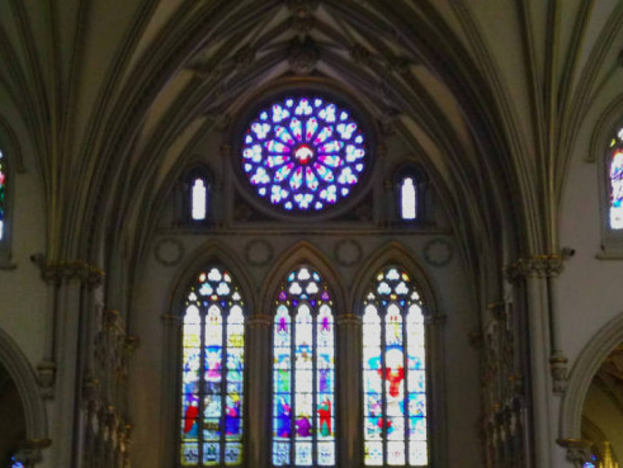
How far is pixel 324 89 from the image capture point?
132ft

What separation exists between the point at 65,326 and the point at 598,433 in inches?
729

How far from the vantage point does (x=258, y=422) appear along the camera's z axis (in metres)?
37.1

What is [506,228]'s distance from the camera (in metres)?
29.7

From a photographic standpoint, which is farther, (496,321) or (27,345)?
(496,321)

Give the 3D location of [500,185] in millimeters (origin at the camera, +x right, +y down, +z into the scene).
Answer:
(4494, -1140, 29128)

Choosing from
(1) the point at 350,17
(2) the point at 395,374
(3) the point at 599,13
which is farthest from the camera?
(2) the point at 395,374

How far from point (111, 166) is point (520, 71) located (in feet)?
31.8

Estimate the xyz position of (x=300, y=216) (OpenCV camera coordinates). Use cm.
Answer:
(-37, -56, 3926)

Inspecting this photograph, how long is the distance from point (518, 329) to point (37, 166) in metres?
11.9

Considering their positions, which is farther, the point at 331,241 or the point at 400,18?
the point at 331,241

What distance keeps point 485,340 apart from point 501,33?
1109 centimetres

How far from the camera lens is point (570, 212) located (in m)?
28.3

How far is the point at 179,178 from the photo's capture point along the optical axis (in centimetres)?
3933

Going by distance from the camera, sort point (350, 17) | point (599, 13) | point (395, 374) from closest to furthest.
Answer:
point (599, 13), point (350, 17), point (395, 374)

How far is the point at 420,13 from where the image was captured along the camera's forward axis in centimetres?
2905

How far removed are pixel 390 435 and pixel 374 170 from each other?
8.57 meters

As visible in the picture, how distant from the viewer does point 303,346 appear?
3833 cm

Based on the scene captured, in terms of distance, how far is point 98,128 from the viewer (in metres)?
27.9

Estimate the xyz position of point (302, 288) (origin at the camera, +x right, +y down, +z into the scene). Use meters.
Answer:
(-0.28, 1.74, 38.84)

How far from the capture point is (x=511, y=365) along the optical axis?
29.8 m

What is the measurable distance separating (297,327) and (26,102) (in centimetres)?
1387
